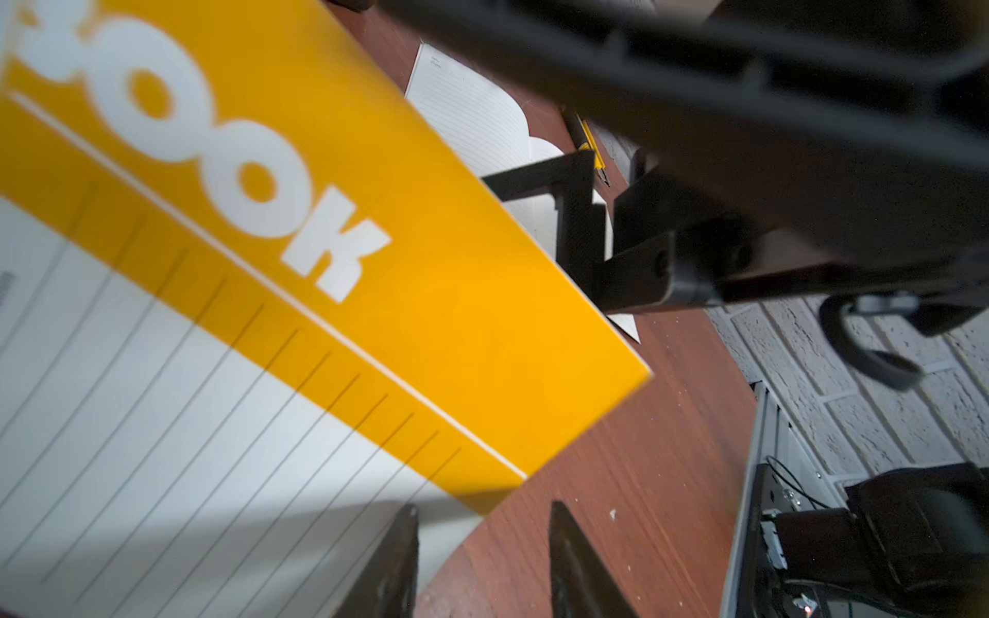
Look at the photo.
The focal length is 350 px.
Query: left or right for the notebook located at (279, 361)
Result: left
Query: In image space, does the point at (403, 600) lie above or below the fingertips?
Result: below
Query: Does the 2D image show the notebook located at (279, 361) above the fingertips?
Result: yes
